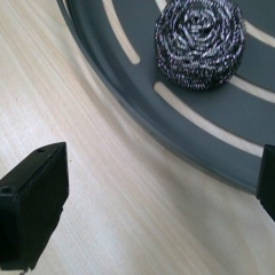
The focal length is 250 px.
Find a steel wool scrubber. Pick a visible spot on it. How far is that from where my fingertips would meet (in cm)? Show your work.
Where the fingertips would meet: pixel (157, 151), depth ≈ 11.2 cm
Steel wool scrubber: pixel (199, 44), depth ≈ 14.8 cm
Ahead = object depth - fingertip depth = 14.8 - 11.2 = 3.6 cm
Right of the fingertips ≈ 2.8 cm
Down from the fingertips ≈ -6.2 cm
Straight-line distance = √(ahead² + right² + down²) = √(3.6² + 2.8² + (-6.2)²) = 7.7 cm
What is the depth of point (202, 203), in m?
0.174
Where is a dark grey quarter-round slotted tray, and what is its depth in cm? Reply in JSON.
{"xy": [274, 125], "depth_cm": 17.6}
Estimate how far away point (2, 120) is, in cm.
19.5
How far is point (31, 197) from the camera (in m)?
0.068
